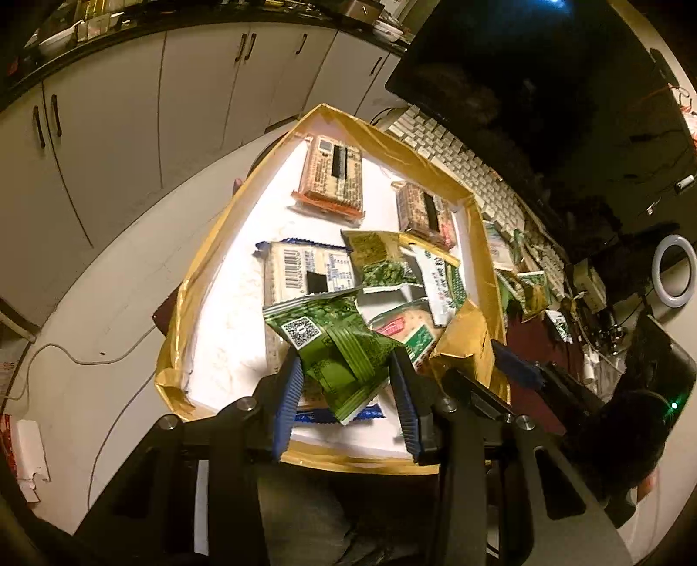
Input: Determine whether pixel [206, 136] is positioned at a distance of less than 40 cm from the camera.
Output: No
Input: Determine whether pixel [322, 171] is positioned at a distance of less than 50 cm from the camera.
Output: Yes
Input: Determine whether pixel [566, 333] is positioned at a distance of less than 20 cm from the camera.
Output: No
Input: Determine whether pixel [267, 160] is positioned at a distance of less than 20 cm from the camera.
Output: Yes
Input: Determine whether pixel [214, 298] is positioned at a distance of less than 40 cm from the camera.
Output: Yes
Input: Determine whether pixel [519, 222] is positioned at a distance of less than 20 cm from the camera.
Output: No
